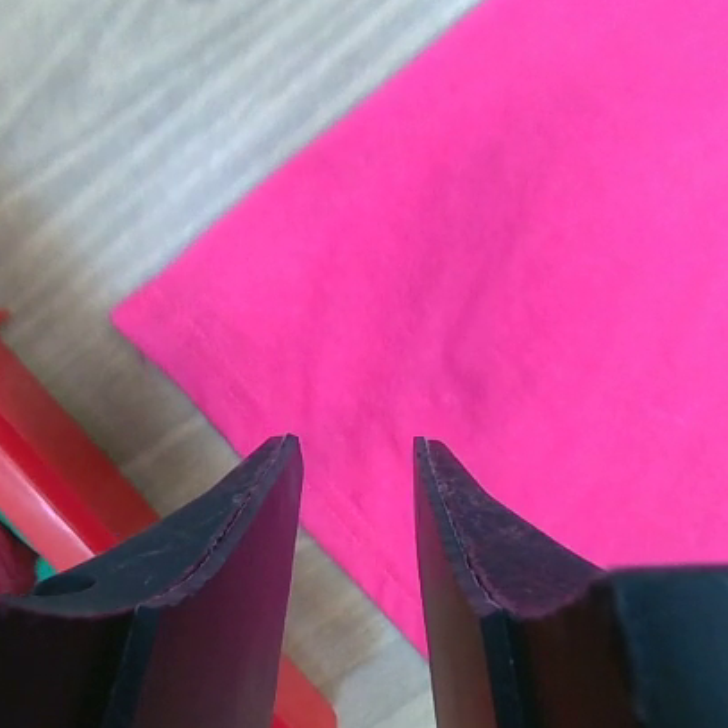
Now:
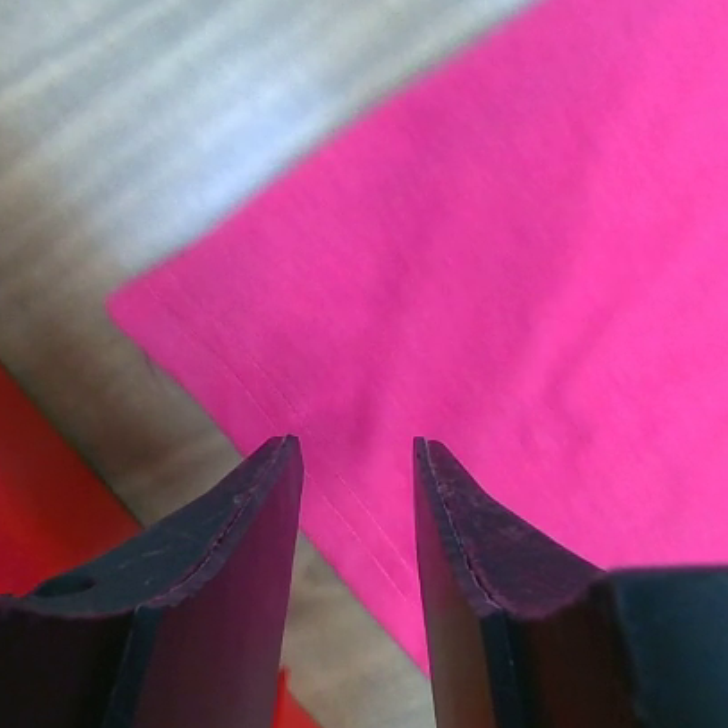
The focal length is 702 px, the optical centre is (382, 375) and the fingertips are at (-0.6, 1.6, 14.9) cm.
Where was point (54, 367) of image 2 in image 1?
[72, 375]
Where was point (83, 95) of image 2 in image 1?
[89, 173]
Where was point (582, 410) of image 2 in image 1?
[472, 369]
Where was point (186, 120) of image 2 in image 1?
[160, 183]
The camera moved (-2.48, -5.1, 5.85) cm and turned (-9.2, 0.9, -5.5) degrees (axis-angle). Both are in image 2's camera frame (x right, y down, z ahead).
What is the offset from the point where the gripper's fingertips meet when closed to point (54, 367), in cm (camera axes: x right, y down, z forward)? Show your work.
In image 1: (72, 375)
Lens distortion: small
Without the rotation = (72, 375) rotated by (9.2, -0.9, 5.5) degrees = (60, 230)
Parallax in y = 230 - 367 = -137 px
Pixels from centre = 230 - 375 = -145 px
Depth = (focal length · move down - pixels from centre · move ahead) / parallax = (702 · (-5.1) - (-145) · 5.85) / (-137) = (-3580.2 - (-848.25)) / (-137) = -2731.95 / (-137) = 19.9 cm
Right of the camera = (x - centre x) · depth / focal length = (54 - 382) · 19.9 / 702 = -9.3 cm
Down from the camera = (y - centre y) · depth / focal length = (367 - 375) · 19.9 / 702 = -0.2 cm
From the fingertips = (right, down, depth) - fingertips = (-9.3, -0.2, 19.9) - (-0.6, 1.6, 14.9) = (-8.7, -1.8, 5.0) cm
Between the fingers? no
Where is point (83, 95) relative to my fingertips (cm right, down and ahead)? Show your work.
In image 1: (89, 173)
Lens distortion: small
Without the rotation = (89, 173) rotated by (9.2, -0.9, 5.5) degrees = (84, 11)
Parallax in y = 11 - 95 = -84 px
Pixels from centre = 11 - 375 = -364 px
Depth = (focal length · move down - pixels from centre · move ahead) / parallax = (702 · (-5.1) - (-364) · 5.85) / (-84) = (-3580.2 - (-2129.4)) / (-84) = -1450.8 / (-84) = 17.3 cm
Right of the camera ≈ -7.5 cm
Down from the camera ≈ -7.0 cm
From the fingertips = (right, down, depth) - fingertips = (-7.5, -7.0, 17.3) - (-0.6, 1.6, 14.9) = (-6.9, -8.6, 2.4) cm
Between the fingers? no
